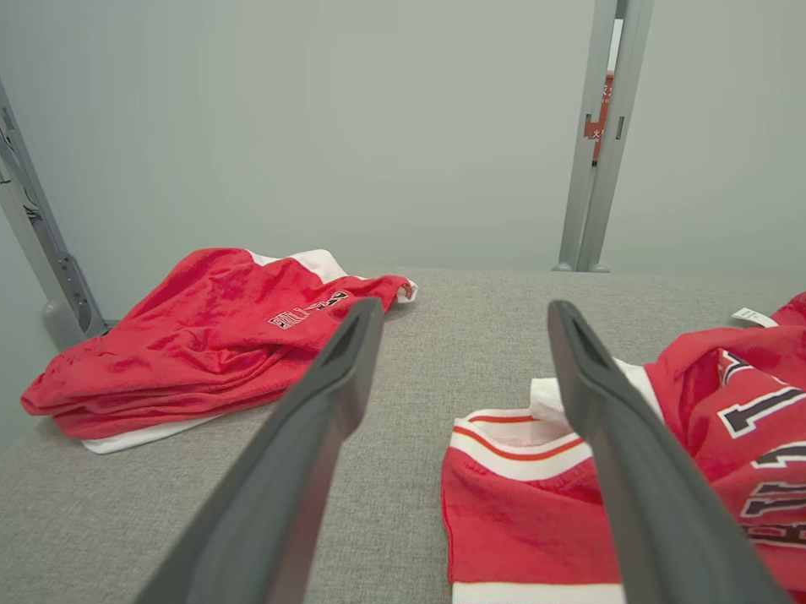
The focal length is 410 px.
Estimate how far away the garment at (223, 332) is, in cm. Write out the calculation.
True size ≈ 23.7 cm
Edge pixels: (79, 439), (330, 255)
Size in pixels = √((330 − 79)² + (439 − 255)²) = 311 px
Depth = focal length × true size ÷ size in pixels = 410 × 23.7 ÷ 311 = 31.2 cm
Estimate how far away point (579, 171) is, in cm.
68.1
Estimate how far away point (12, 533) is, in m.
0.199
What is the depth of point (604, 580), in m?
0.171
